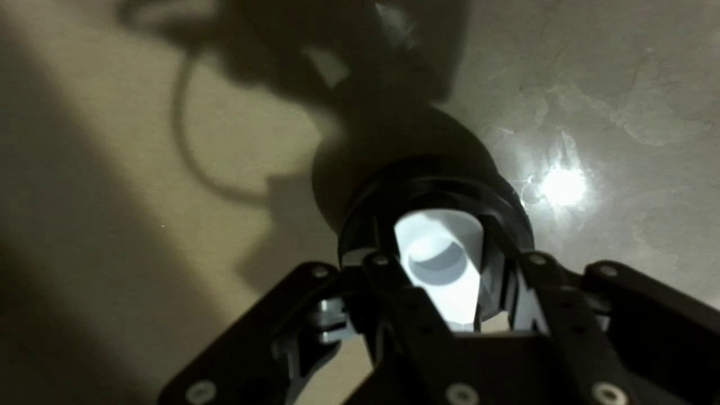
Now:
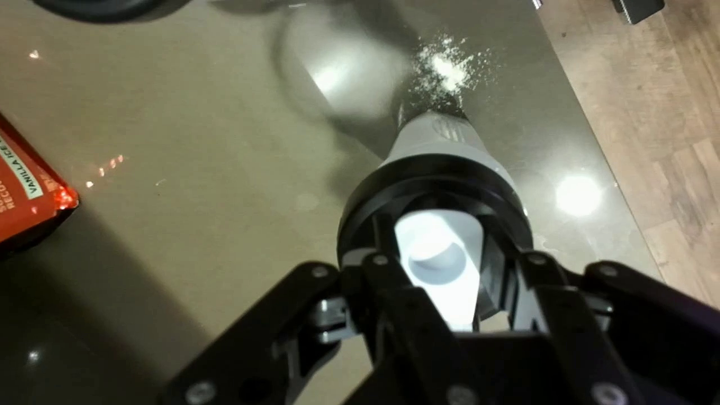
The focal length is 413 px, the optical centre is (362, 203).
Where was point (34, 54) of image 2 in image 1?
out of view
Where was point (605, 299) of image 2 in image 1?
on the gripper
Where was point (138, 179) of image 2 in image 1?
out of view
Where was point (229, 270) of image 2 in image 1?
[240, 114]
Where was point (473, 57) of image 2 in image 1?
out of view
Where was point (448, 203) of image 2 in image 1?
moved
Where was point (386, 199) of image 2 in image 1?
moved
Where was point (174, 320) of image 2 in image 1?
[108, 212]
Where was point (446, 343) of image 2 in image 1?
on the gripper
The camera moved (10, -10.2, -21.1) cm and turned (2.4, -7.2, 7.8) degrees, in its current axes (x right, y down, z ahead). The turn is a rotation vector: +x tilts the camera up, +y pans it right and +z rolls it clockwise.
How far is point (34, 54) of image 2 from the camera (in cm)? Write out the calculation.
Same point in image 1: out of view, so can't triangulate
Estimated depth: about 36.3 cm
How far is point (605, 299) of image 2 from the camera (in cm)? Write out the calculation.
Same point in image 1: it moves with the camera, so can't triangulate
Estimated depth: about 11.6 cm
